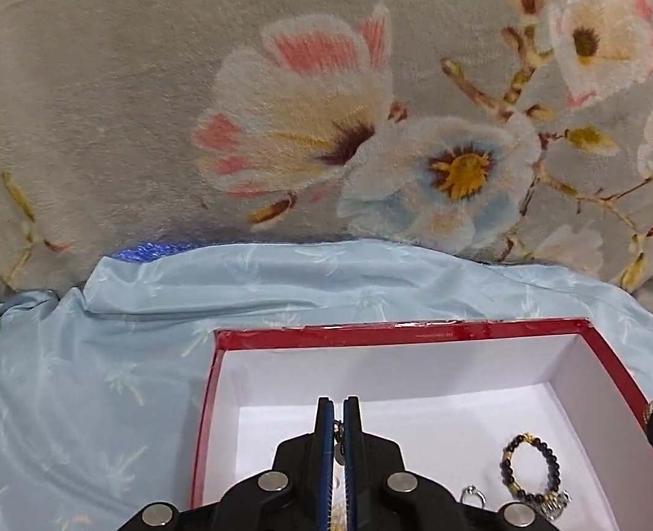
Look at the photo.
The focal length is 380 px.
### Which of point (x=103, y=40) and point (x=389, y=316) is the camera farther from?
point (x=389, y=316)

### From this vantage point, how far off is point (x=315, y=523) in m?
0.064 m

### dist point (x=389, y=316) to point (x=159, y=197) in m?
0.262 m

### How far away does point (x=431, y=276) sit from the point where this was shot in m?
0.391 m

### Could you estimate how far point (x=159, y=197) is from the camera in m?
0.355 m

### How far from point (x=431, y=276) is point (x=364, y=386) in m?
0.150 m

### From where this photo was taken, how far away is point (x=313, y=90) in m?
0.297 m

